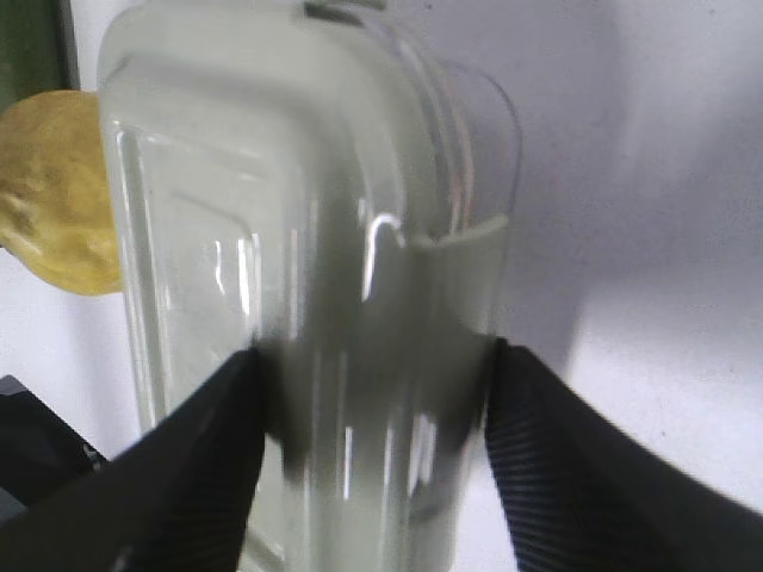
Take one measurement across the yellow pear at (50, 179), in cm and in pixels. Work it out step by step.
Actual size ~ 6.9 cm
Edges: (41, 94), (63, 289)
Apparent size = sqrt((63 - 41)**2 + (289 - 94)**2) = 196 px
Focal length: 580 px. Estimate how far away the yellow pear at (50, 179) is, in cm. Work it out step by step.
Distance from the camera = focal length * actual size / apparent size = 580 * 6.9 / 196 = 20.4 cm
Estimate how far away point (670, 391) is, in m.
0.135
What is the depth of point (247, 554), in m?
0.144
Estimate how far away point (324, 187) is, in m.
0.089
